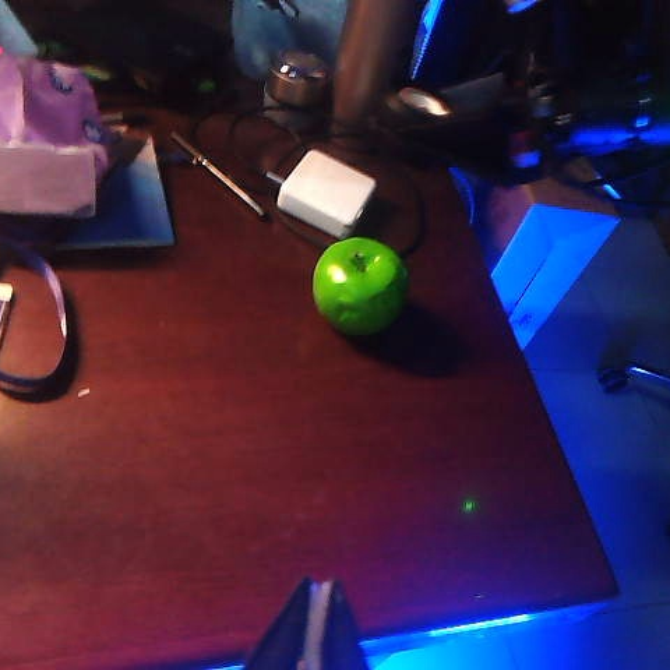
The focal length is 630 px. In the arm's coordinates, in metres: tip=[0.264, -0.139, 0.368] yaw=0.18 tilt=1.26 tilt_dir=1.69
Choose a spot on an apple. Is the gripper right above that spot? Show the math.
Apple: pixel (360, 278)
Where the gripper would land: below the picture
Offset right in the picture ≈ 0.042 m
Offset up in the picture ≈ 0.346 m
Picture right, in the arm's axes = (cos(yaw), sin(yaw)) = (cos(0.18), sin(0.18)) = (0.984, 0.179)
Picture up, in the arm's axes = (-sin(yaw), cos(yaw)) = (-0.179, 0.984)
Move = offset right * picture right + offset up * picture up = 0.042 * (0.984, 0.179) + 0.346 * (-0.179, 0.984) = (-0.021, 0.348) m
Target = tip + move = (0.264, -0.139) + (-0.021, 0.348) = (0.243, 0.209) m
Distance to move = sqrt((-0.021)^2 + 0.348^2) = 0.349 m
Lined up (within 0.02 m)? 0.349 >= 0.02, so no
